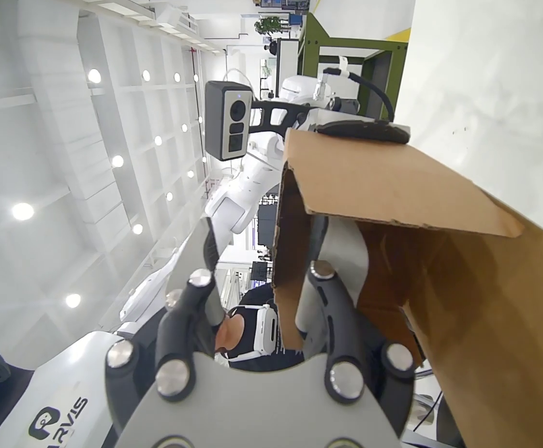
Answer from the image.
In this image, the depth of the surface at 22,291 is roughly 2.967 m.
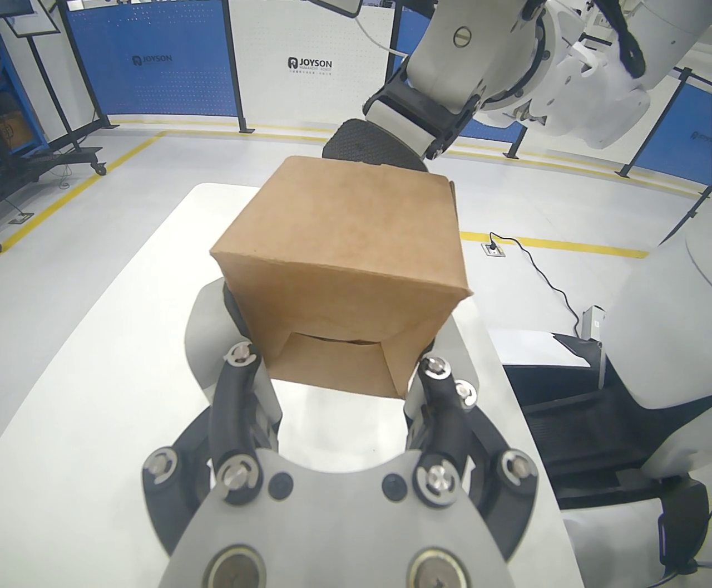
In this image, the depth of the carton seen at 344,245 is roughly 0.087 m.
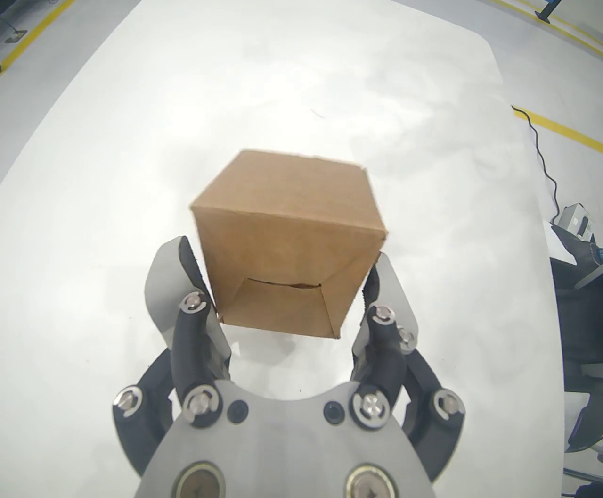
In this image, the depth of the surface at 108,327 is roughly 0.168 m.
